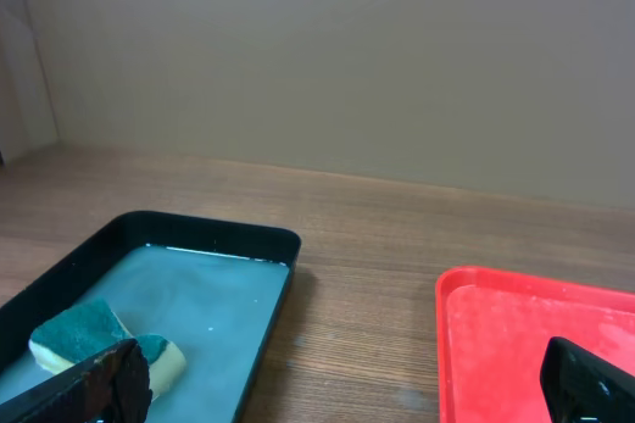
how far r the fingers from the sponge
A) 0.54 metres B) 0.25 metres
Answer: B
